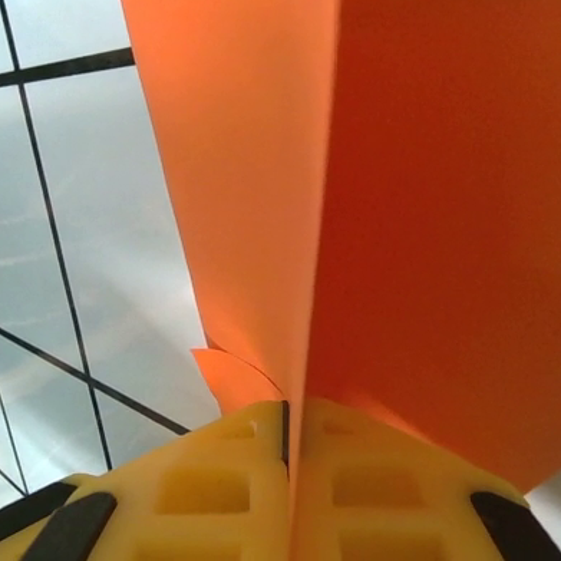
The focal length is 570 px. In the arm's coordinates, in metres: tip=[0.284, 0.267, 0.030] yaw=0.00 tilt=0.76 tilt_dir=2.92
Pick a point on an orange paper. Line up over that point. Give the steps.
Orange paper: at (465, 159)
Going straight down, the gripper lands at: (337, 397)
Error right in the picture ≈ 0.020 m
Error up in the picture ≈ 0.045 m
Picture right, in the arm's axes = (cos(yaw), sin(yaw)) = (cos(0.00), sin(0.00)) = (1.000, 0.000)
Picture up, in the arm's axes = (-sin(yaw), cos(yaw)) = (0.000, 1.000)
Move = error right * picture right + error up * picture up = 0.020 * (1.000, 0.000) + 0.045 * (0.000, 1.000) = (0.020, 0.045) m
Target = tip + move = (0.284, 0.267) + (0.020, 0.045) = (0.304, 0.312) m
Length of the move = sqrt(0.020^2 + 0.045^2) = 0.049 m
Lined up already (within 0.02 m)? 0.049 >= 0.02, so no
